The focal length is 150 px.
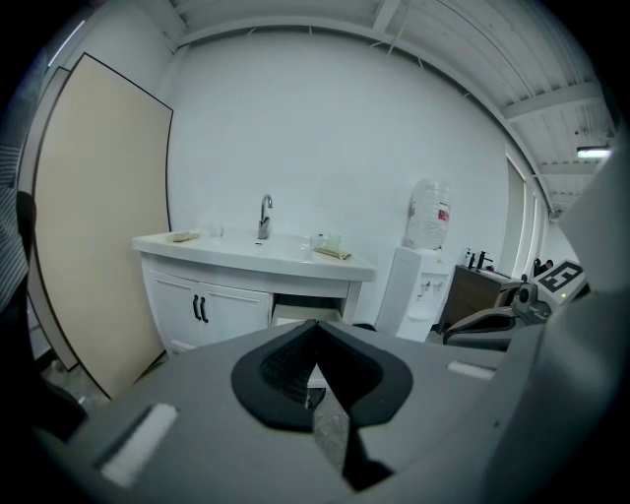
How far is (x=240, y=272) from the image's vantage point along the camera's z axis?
0.480m

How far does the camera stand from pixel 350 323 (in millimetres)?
564

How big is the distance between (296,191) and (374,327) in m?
1.173

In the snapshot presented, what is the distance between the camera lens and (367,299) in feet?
3.408

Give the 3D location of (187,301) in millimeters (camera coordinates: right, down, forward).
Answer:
(-530, 211, 487)

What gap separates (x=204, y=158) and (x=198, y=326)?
101.7 cm

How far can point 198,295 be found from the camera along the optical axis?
486 millimetres

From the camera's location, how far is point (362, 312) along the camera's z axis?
1.056m

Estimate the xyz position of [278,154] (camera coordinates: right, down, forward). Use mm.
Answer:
(-229, -600, 808)

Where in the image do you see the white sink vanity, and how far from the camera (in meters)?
(251, 258), 0.433 meters

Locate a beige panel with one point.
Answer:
[98, 217]

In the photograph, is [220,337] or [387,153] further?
[387,153]

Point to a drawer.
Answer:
(293, 315)

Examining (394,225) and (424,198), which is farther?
(394,225)

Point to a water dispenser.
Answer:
[418,285]

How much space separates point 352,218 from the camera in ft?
3.021

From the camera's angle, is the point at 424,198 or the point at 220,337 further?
the point at 424,198

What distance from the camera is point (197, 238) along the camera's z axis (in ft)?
2.272

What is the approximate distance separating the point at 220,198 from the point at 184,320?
734 millimetres

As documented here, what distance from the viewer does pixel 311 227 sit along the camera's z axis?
3.005ft

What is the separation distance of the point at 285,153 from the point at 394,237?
2.982 feet
